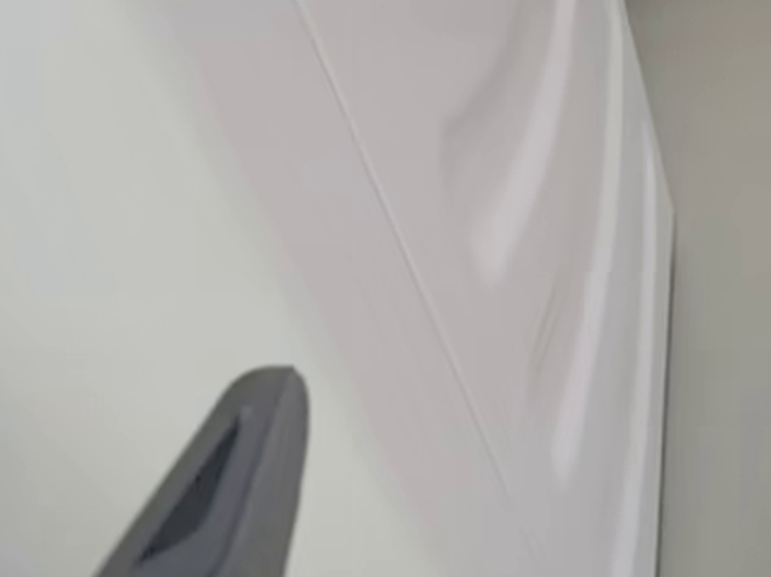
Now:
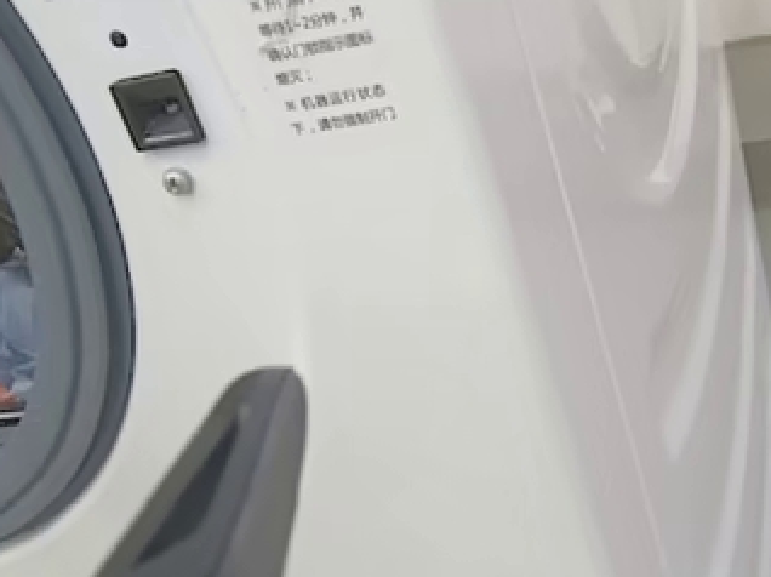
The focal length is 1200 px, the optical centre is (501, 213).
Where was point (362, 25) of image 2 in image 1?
out of view
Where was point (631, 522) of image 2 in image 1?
[417, 368]
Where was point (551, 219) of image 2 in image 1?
out of view
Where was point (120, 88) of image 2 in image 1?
out of view
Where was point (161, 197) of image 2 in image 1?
out of view
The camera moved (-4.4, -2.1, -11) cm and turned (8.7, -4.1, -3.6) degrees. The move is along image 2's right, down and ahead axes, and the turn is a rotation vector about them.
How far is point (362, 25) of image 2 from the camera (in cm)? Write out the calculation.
Same point in image 1: out of view, so can't triangulate
Depth by eye: about 27.9 cm
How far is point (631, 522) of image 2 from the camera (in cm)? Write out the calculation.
Same point in image 1: (417, 368)
Lens distortion: small
Corrected for the turn = (417, 368) rotated by (-8.7, 4.1, 3.6) degrees = (486, 555)
Parallax in x = 486 - 631 = -145 px
Pixels from centre = 486 - 501 = -15 px
Depth = (focal length * move right - pixels from centre * move ahead) / parallax = (1200 * (-4.4) - (-15) * (-11)) / (-145) = (-5280 - 165) / (-145) = -5445 / (-145) = 37.6 cm
